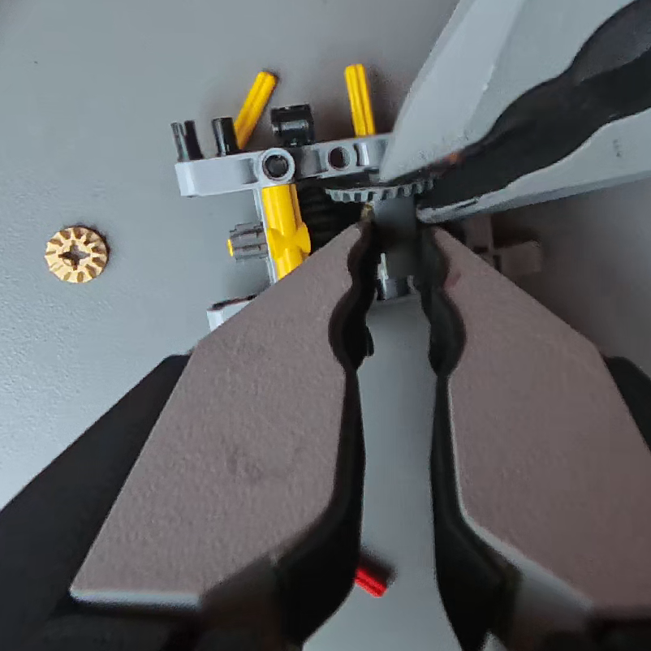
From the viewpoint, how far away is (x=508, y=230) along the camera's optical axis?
0.562 feet

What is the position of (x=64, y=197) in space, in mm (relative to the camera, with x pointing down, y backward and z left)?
(-30, -157, 58)

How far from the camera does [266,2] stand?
156mm

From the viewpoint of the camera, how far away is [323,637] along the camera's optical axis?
0.595ft

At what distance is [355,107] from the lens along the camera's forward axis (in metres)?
0.15

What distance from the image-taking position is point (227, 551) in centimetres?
7.1

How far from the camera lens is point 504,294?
106mm

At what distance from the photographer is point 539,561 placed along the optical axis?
6.6 centimetres

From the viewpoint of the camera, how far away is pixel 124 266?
0.16 m

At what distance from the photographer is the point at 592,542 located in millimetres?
68
